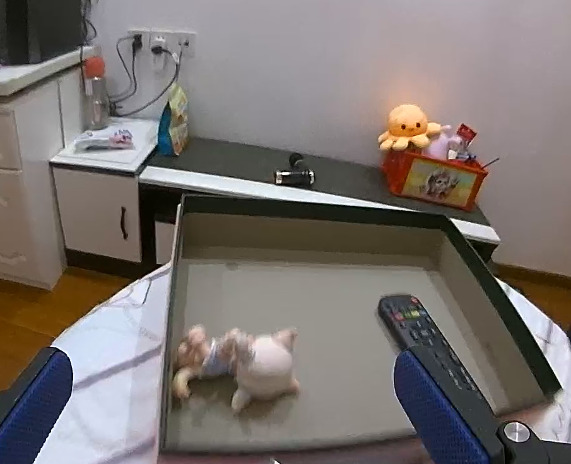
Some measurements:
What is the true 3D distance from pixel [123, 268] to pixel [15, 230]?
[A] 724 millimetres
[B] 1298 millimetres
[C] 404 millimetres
C
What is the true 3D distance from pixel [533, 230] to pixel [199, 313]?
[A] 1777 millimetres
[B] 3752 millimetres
A
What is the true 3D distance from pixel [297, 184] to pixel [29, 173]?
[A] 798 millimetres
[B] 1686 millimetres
A
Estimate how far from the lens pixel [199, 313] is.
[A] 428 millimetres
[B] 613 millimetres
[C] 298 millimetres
C
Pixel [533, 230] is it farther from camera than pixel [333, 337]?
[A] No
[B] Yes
B
